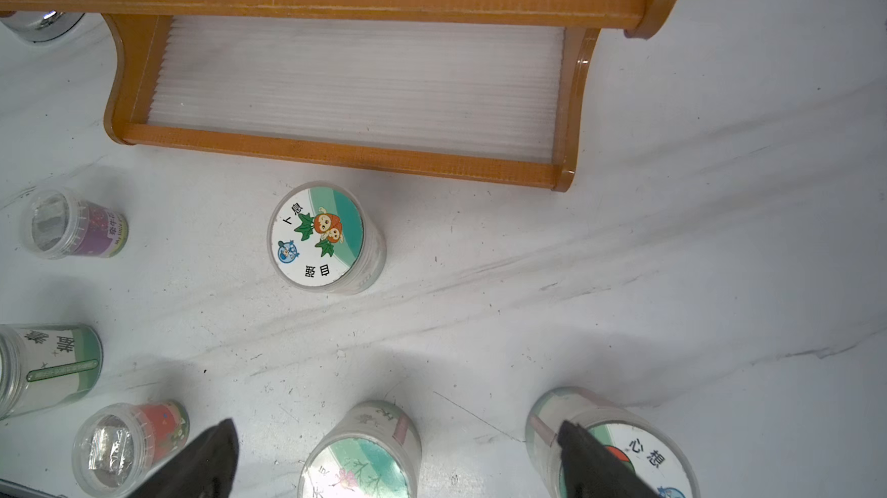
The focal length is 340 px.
Horizontally, the cartoon-lidded jar at (325, 244) is offset from the gripper to the left.
The remaining forward travel before the fingers are even with the cartoon-lidded jar at (325, 244) is 0.18 metres.
